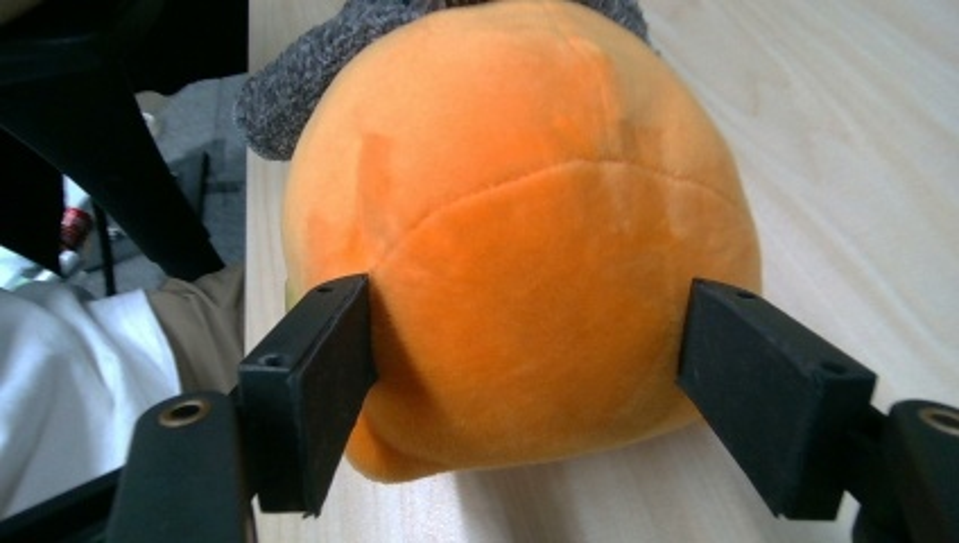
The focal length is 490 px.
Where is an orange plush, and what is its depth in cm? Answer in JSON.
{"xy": [521, 227], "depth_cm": 8.4}
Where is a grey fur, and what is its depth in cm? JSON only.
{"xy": [326, 57], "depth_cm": 16.0}
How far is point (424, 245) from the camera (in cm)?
8.5
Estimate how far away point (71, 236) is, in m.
1.24
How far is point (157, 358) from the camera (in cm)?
28.6
